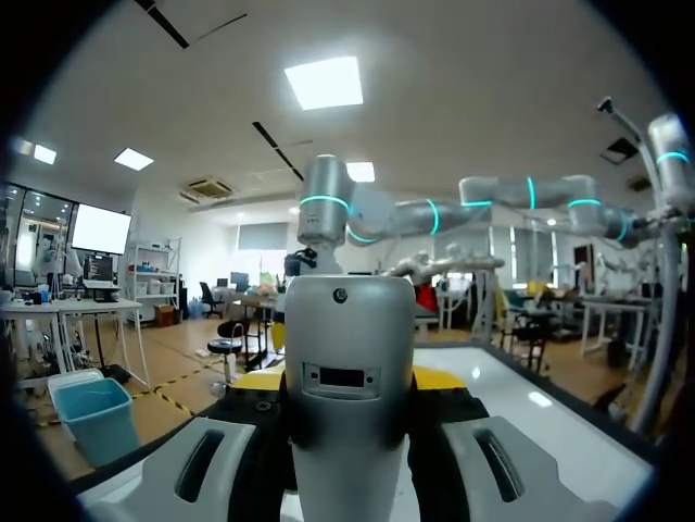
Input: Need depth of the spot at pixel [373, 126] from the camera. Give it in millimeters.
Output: The spot at pixel [373, 126] sits about 2172 millimeters away.
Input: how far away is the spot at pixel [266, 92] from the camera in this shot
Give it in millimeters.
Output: I'd say 1537 millimeters.
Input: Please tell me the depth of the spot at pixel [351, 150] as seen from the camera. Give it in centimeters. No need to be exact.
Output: It's 269 centimeters away.
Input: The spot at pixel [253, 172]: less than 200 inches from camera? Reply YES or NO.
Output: YES.
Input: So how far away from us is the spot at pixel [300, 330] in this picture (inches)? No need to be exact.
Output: Approximately 3 inches.
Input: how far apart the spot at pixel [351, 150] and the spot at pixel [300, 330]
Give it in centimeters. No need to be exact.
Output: About 304 centimeters apart.
